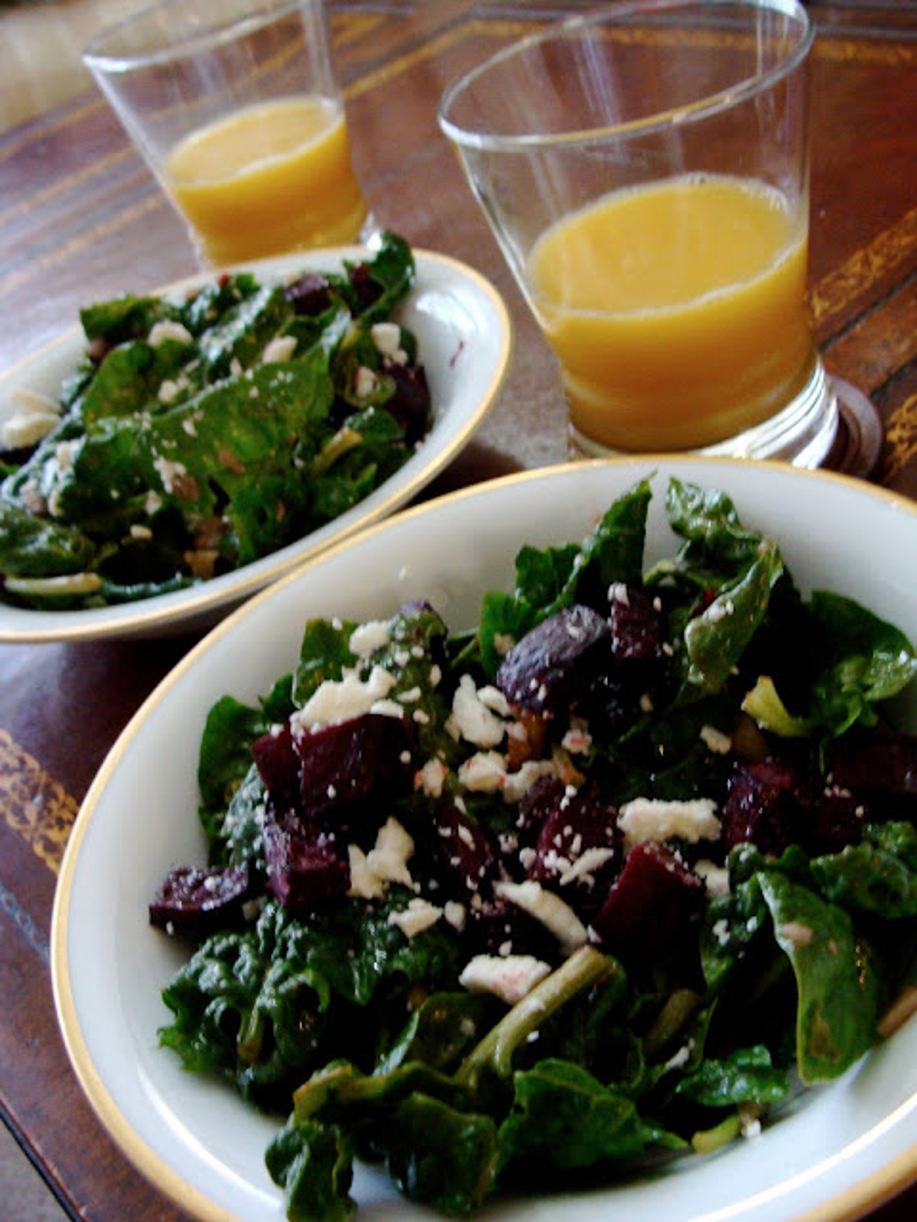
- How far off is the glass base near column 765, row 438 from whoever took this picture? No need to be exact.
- approx. 428mm
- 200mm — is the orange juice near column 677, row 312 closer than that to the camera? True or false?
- false
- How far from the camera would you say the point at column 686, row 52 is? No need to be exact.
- approx. 463mm
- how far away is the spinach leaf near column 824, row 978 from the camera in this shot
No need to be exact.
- approx. 293mm
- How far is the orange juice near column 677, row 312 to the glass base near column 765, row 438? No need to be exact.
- approx. 39mm
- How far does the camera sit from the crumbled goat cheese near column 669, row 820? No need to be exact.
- approx. 328mm
